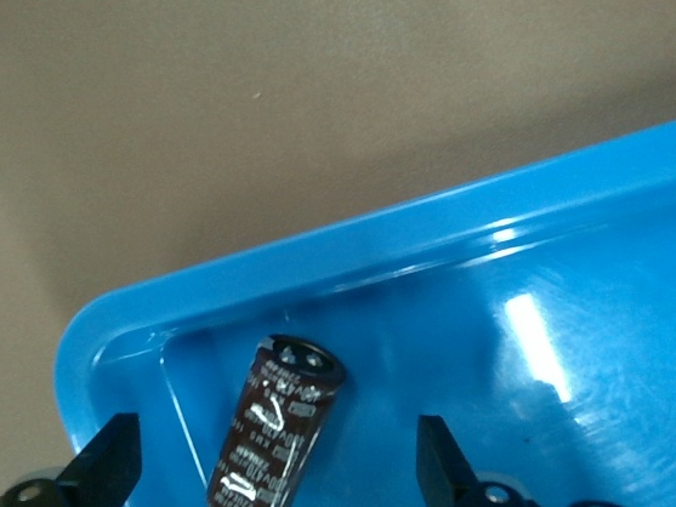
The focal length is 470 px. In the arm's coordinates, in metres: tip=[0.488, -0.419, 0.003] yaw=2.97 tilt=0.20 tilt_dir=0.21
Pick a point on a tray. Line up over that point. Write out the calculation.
Tray: pixel (402, 227)
Spot straight below the gripper: (278, 441)
Offset right in the picture ≈ 0.042 m
Offset up in the picture ≈ 0.076 m
Picture right, in the arm's axes = (cos(yaw), sin(yaw)) = (cos(2.97), sin(2.97)) = (-0.985, 0.171)
Picture up, in the arm's axes = (-sin(yaw), cos(yaw)) = (-0.171, -0.985)
Move = offset right × picture right + offset up × picture up = 0.042 × (-0.985, 0.171) + 0.076 × (-0.171, -0.985) = (-0.054, -0.068) m
Goal = tip + move = (0.488, -0.419) + (-0.054, -0.068) = (0.434, -0.487) m
Length of the move = √((-0.054)² + (-0.068)²) = 0.087 m
Lined up to begin with (within 0.02 m)? 0.087 ≥ 0.02, so no
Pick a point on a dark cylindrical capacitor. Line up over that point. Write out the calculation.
Dark cylindrical capacitor: pixel (273, 434)
Spot straight below the gripper: (278, 441)
Offset right in the picture ≈ 0.004 m
Offset up in the picture ≈ 0.013 m
Picture right, in the arm's axes = (cos(yaw), sin(yaw)) = (cos(2.97), sin(2.97)) = (-0.985, 0.171)
Picture up, in the arm's axes = (-sin(yaw), cos(yaw)) = (-0.171, -0.985)
Move = offset right × picture right + offset up × picture up = 0.004 × (-0.985, 0.171) + 0.013 × (-0.171, -0.985) = (-0.006, -0.012) m
Goal = tip + move = (0.488, -0.419) + (-0.006, -0.012) = (0.482, -0.431) m
Length of the move = √((-0.006)² + (-0.012)²) = 0.013 m
Lined up to begin with (within 0.02 m)? 0.013 < 0.02, so yes
